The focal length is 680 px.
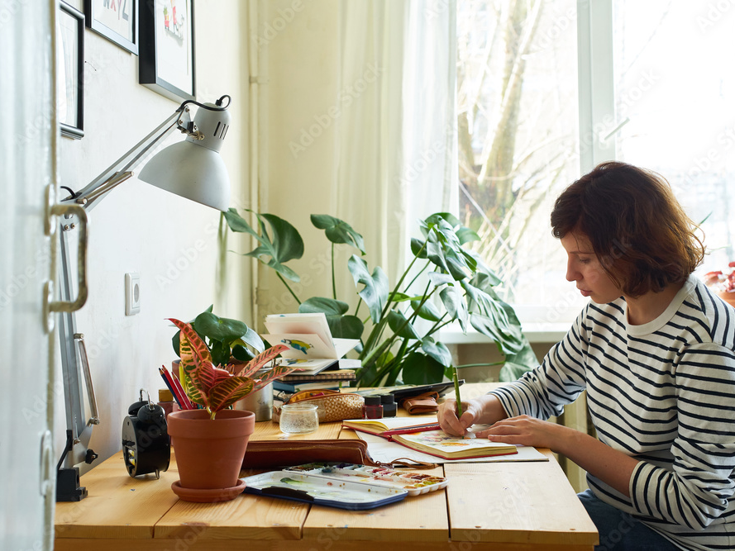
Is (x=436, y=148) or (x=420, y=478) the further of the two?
(x=436, y=148)

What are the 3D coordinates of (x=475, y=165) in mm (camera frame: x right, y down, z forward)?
(428, -434, 2691)

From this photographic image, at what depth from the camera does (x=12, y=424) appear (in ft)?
2.09

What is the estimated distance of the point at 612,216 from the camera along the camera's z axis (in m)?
1.32

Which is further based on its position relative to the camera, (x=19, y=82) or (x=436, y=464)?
(x=436, y=464)

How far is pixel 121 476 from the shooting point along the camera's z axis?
114 centimetres

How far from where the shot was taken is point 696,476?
1143 mm

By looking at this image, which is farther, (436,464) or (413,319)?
(413,319)

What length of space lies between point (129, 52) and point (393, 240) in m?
1.18

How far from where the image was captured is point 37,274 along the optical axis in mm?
671

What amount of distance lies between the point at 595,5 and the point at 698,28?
42 cm

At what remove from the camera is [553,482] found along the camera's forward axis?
1.06m

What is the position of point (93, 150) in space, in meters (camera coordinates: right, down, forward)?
(-0.52, -0.24, 1.31)

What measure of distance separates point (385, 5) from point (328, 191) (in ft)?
2.28

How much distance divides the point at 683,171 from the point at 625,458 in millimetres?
1750

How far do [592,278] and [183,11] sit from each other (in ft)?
4.00

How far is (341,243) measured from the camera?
223cm

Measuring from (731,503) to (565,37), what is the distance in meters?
1.96

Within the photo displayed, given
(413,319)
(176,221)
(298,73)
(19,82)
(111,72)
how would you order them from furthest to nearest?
1. (298,73)
2. (413,319)
3. (176,221)
4. (111,72)
5. (19,82)

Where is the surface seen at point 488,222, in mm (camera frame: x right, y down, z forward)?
(474, -208, 2673)

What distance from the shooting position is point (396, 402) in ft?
5.37

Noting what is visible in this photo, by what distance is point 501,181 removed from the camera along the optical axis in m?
2.68

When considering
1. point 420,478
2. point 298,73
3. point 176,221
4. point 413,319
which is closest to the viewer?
point 420,478
